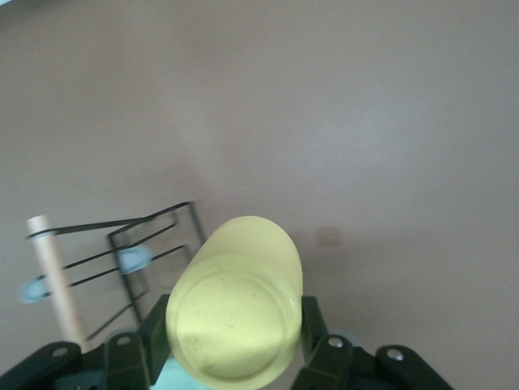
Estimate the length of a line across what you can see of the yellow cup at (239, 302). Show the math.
True size: about 5.3 cm
Opposite edges: (168, 300), (300, 305)
Apparent size = sqrt((300 - 168)^2 + (305 - 300)^2) = 132 px
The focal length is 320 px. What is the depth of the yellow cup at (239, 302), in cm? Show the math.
Distance = focal length * true size / apparent size = 320 * 5.3 / 132 = 12.8 cm
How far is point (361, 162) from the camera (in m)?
0.37
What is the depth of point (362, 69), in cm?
37.2
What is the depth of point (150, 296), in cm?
42.6
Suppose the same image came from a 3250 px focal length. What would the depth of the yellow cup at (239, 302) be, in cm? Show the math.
Distance = focal length * true size / apparent size = 3250 * 5.3 / 132 = 130.5 cm
